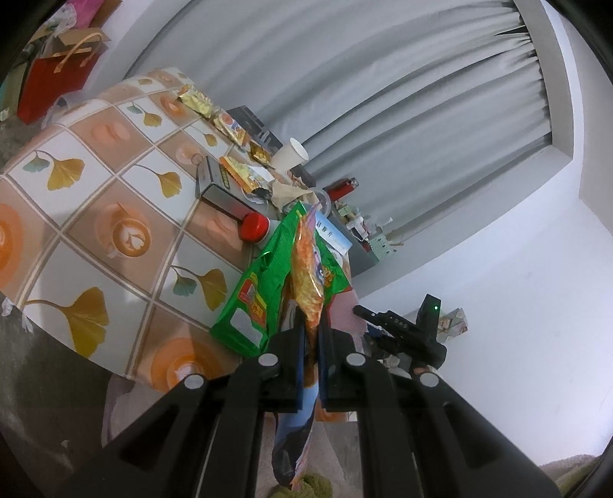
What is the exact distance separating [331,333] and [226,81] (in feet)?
4.085

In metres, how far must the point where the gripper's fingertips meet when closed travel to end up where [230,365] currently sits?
0.122

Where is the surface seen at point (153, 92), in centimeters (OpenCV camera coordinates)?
(-27.7, -30.1, 28.9)

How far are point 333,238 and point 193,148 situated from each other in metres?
0.293

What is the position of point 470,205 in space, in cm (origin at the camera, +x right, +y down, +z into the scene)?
(124.6, -37.1, 141.6)

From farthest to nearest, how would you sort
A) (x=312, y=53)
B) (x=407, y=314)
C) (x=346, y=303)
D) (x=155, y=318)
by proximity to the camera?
(x=407, y=314) > (x=312, y=53) > (x=346, y=303) > (x=155, y=318)

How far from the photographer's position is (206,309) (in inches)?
8.53

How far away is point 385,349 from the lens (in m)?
0.393

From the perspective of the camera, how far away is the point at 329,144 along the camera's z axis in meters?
1.127

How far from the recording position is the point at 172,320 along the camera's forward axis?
17.9 centimetres

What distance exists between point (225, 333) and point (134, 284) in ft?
0.307

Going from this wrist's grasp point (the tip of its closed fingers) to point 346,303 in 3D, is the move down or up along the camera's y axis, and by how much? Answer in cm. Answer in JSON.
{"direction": "down", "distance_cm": 4.9}

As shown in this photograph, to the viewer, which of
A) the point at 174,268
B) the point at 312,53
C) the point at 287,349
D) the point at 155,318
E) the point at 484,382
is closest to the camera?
the point at 287,349

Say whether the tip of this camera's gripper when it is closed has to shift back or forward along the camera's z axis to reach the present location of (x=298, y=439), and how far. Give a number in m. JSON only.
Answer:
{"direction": "back", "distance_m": 0.045}

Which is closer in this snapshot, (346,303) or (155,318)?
(155,318)

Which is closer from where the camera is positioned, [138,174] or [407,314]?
[138,174]

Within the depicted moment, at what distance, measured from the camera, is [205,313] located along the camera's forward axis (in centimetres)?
21.3

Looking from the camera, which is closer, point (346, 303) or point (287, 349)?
point (287, 349)

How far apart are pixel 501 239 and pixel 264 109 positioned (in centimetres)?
186.7

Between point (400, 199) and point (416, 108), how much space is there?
70.3 cm

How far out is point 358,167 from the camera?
135.7cm

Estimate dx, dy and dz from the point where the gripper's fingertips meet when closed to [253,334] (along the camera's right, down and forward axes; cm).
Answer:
(-5.0, 4.4, 9.5)

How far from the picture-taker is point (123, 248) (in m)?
0.165

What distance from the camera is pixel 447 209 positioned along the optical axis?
5.057ft

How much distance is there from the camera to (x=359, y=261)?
1.523 meters

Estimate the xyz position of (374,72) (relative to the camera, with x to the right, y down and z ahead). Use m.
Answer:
(0.343, -0.887, 0.852)

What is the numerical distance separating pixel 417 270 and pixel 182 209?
1569 mm
